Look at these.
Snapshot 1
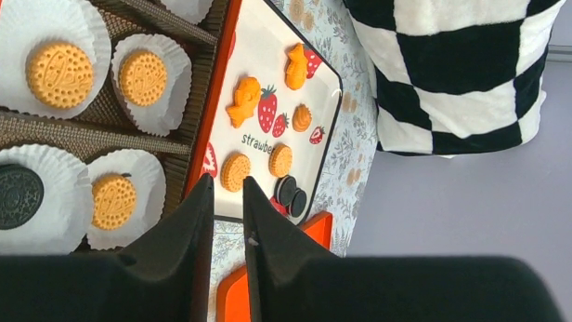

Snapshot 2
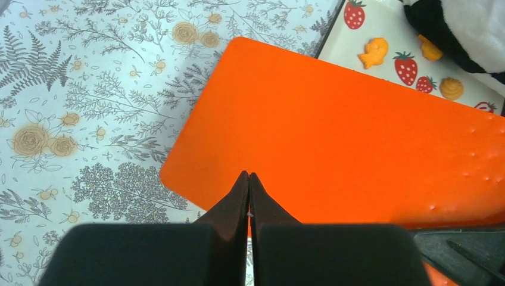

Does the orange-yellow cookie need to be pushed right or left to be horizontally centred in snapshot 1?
Right
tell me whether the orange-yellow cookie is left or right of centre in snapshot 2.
Right
